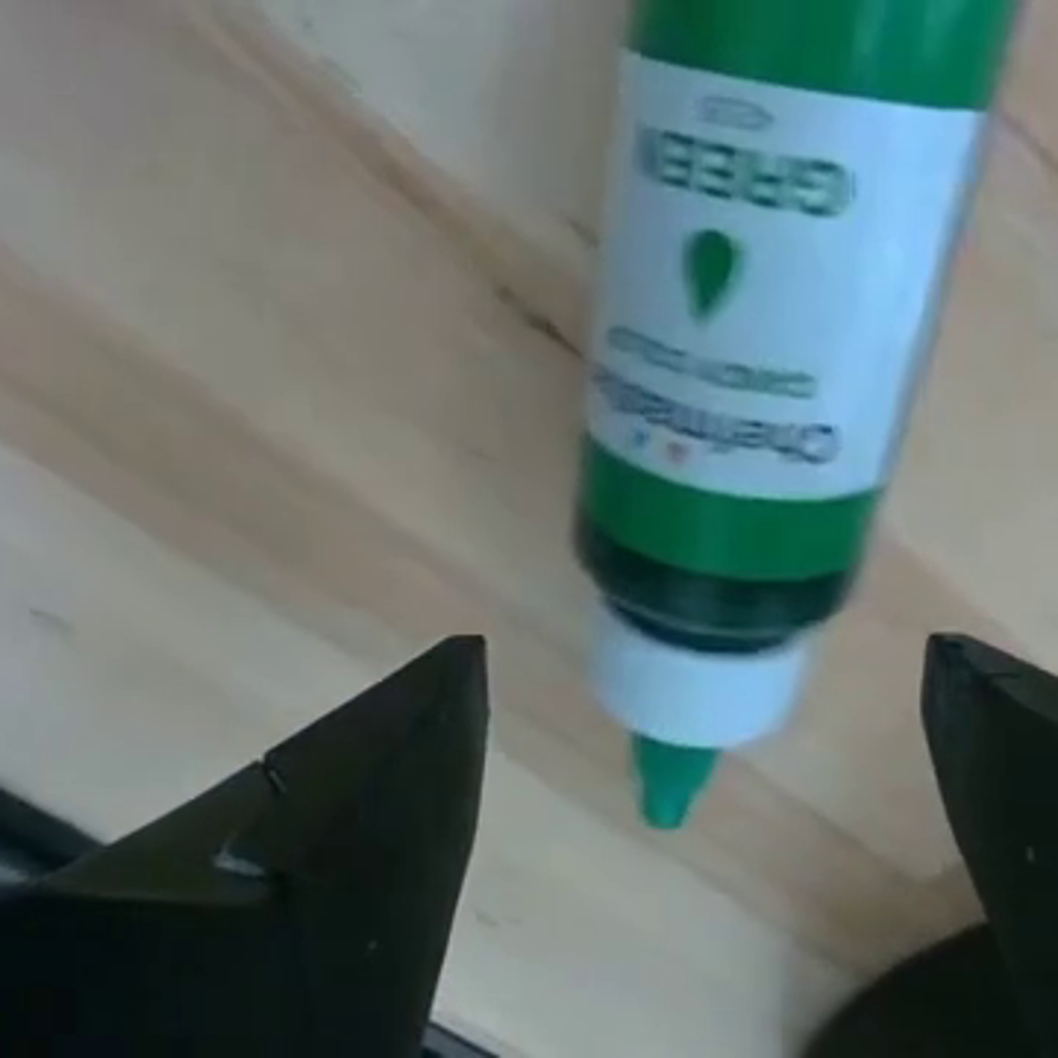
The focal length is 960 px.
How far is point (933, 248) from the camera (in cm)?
8.5
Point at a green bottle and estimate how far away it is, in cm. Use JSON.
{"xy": [774, 354], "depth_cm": 8.4}
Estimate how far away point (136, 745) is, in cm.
16.4
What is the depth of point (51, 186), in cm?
11.9
